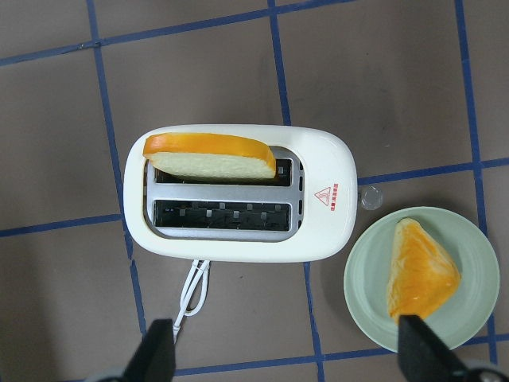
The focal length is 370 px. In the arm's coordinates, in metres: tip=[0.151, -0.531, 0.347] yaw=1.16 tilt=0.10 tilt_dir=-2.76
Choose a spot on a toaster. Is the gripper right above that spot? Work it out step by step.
Toaster: at (238, 248)
Going straight down, the gripper lands at: (283, 249)
Gap right in the picture ≈ -0.043 m
Gap up in the picture ≈ 0.001 m
Picture right, in the arm's axes = (cos(yaw), sin(yaw)) = (cos(1.16), sin(1.16)) = (0.399, 0.917)
Picture up, in the arm's axes = (-sin(yaw), cos(yaw)) = (-0.917, 0.399)
Move = gap right × picture right + gap up × picture up = -0.043 × (0.399, 0.917) + 0.001 × (-0.917, 0.399) = (-0.018, -0.039) m
Target = tip + move = (0.151, -0.531) + (-0.018, -0.039) = (0.133, -0.570) m
Length of the move = √((-0.018)² + (-0.039)²) = 0.043 m
Lined up (within 0.02 m)? 0.043 ≥ 0.02, so no
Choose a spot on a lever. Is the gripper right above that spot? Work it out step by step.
Lever: at (371, 196)
Going straight down, the gripper lands at: (283, 249)
Gap right in the picture ≈ 0.084 m
Gap up in the picture ≈ 0.047 m
Picture right, in the arm's axes = (cos(yaw), sin(yaw)) = (cos(1.16), sin(1.16)) = (0.399, 0.917)
Picture up, in the arm's axes = (-sin(yaw), cos(yaw)) = (-0.917, 0.399)
Move = gap right × picture right + gap up × picture up = 0.084 × (0.399, 0.917) + 0.047 × (-0.917, 0.399) = (-0.010, 0.096) m
Target = tip + move = (0.151, -0.531) + (-0.010, 0.096) = (0.141, -0.435) m
Length of the move = √((-0.010)² + 0.096²) = 0.097 m
Lined up (within 0.02 m)? 0.097 ≥ 0.02, so no
